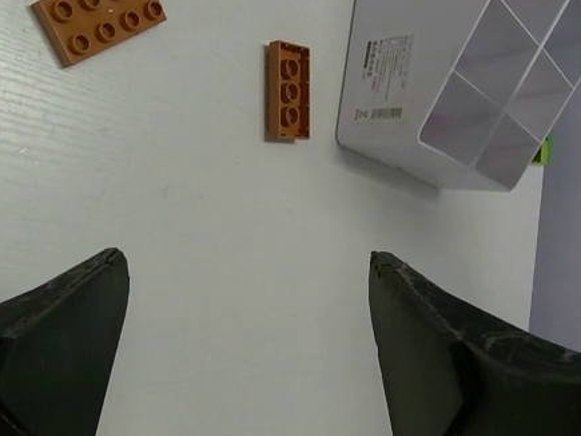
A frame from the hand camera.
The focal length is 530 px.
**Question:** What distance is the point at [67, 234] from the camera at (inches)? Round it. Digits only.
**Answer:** 10

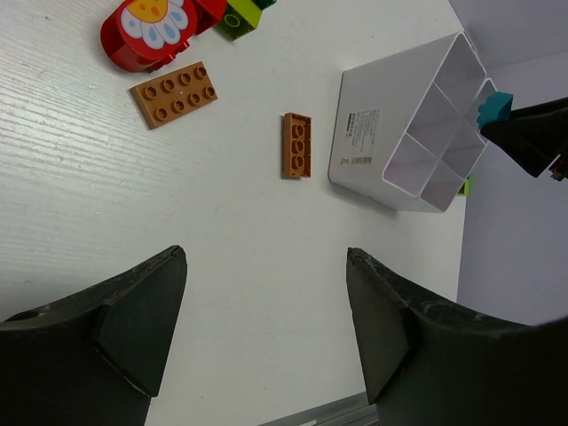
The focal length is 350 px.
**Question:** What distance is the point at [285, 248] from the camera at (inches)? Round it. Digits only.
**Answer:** 14

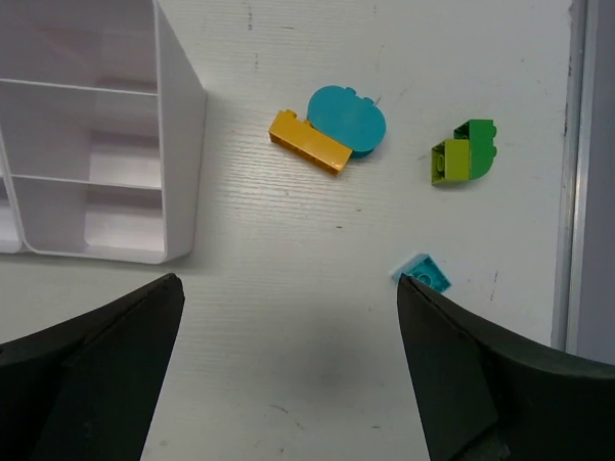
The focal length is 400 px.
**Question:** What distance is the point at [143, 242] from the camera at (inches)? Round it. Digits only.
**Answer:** 13

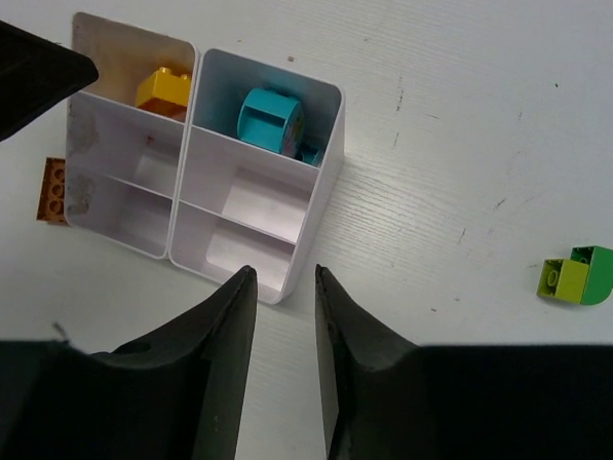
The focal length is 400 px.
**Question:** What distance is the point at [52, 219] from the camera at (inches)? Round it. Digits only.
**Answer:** 15

